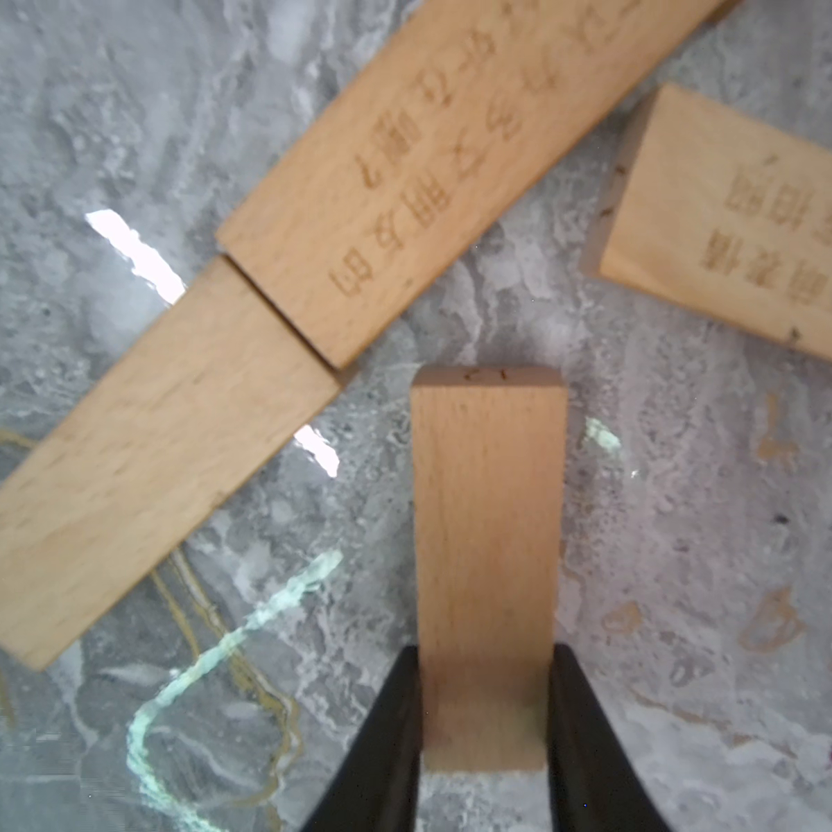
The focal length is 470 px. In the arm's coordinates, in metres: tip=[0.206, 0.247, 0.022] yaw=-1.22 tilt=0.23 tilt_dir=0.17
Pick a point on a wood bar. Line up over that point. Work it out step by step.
Wood bar: at (488, 563)
Where the gripper would land: (482, 674)
Gap right in the image: about 0.001 m
Gap up in the image: about 0.028 m
Image right, in the arm's axes = (cos(yaw), sin(yaw)) = (cos(-1.22), sin(-1.22)) = (0.344, -0.939)
Image up, in the arm's axes = (-sin(yaw), cos(yaw)) = (0.939, 0.344)
Move = gap right * image right + gap up * image up = 0.001 * (0.344, -0.939) + 0.028 * (0.939, 0.344) = (0.027, 0.009) m
New position = tip + move = (0.206, 0.247) + (0.027, 0.009) = (0.233, 0.256) m
Length of the move = sqrt(0.027^2 + 0.009^2) = 0.028 m
Lined up before the move (within 0.02 m)? 0.028 >= 0.02, so no
